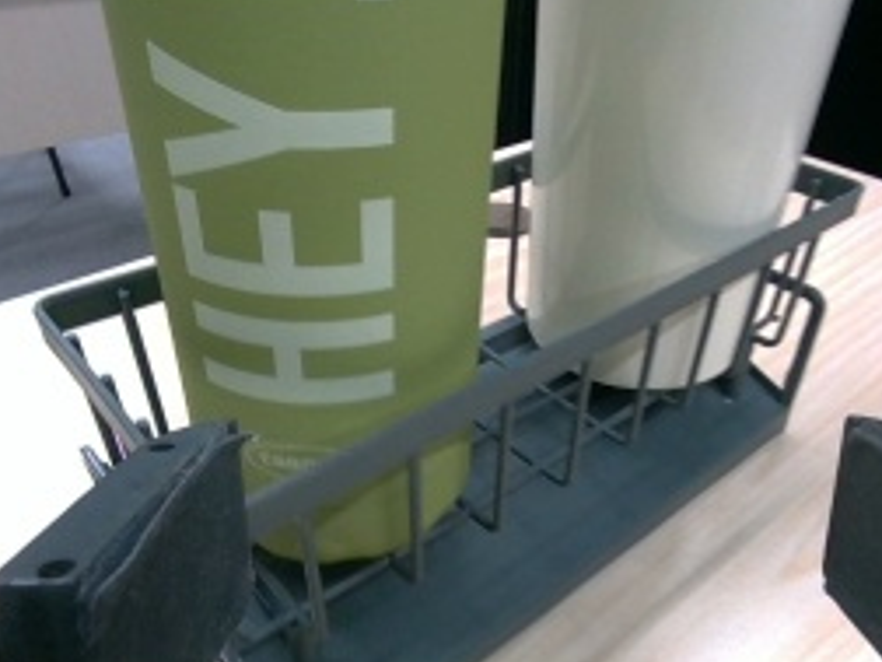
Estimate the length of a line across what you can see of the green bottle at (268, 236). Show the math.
Real span: about 6.3 cm
Edges: (152, 236), (481, 236)
Span in the image = 481 - 152 = 329 px
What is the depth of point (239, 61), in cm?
11.5
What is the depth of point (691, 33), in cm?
18.1
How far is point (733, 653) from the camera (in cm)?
22.8
